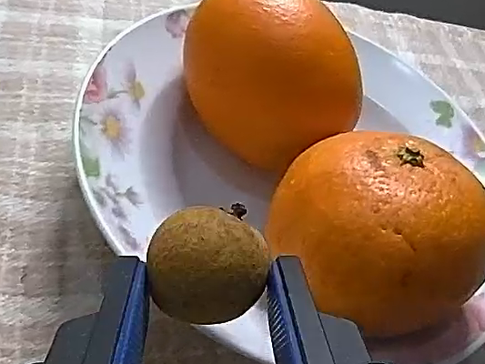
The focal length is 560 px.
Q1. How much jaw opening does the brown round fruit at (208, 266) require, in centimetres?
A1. 2.7 centimeters

